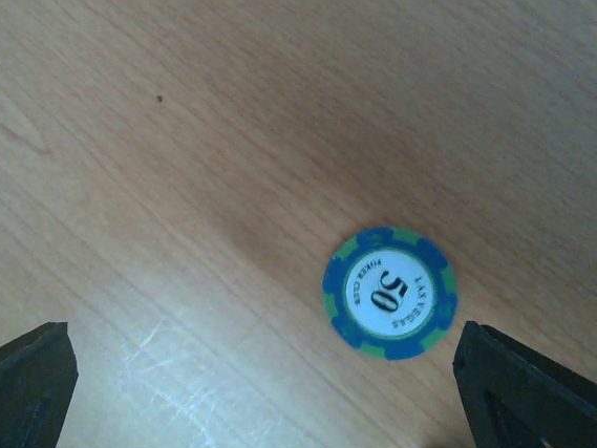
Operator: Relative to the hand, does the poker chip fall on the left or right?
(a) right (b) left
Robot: (a) right
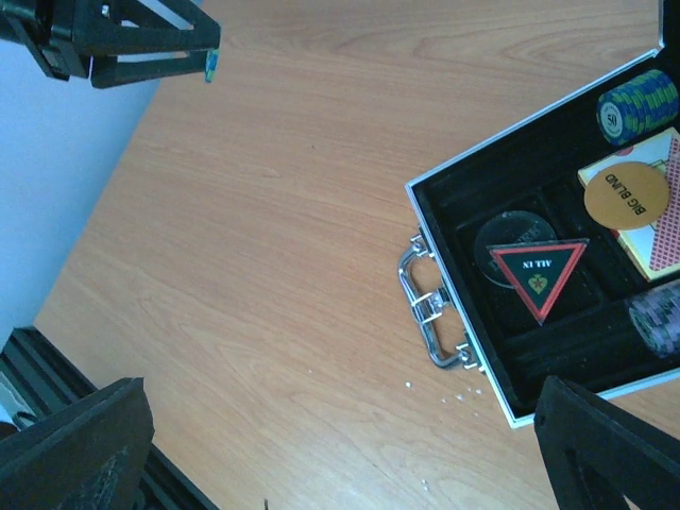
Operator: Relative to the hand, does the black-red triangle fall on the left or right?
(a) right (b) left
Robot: (a) right
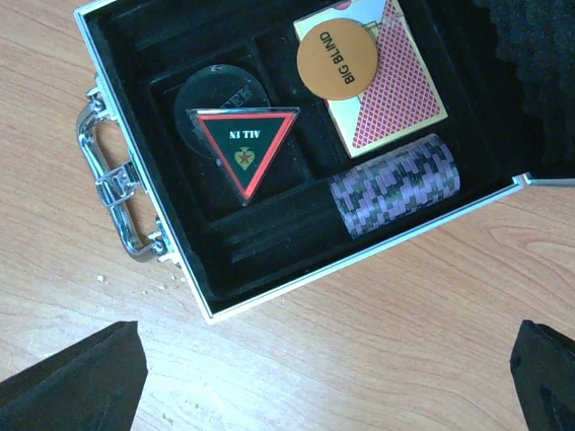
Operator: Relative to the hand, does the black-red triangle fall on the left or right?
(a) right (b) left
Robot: (b) left
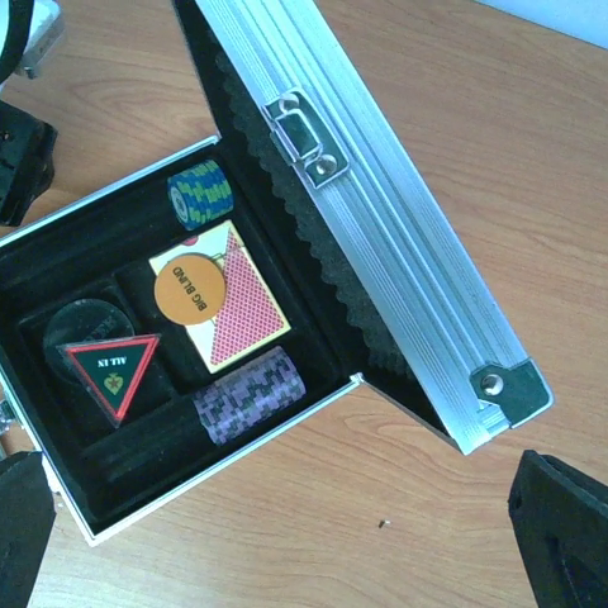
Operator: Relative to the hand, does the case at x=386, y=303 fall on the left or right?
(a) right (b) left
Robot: (a) right
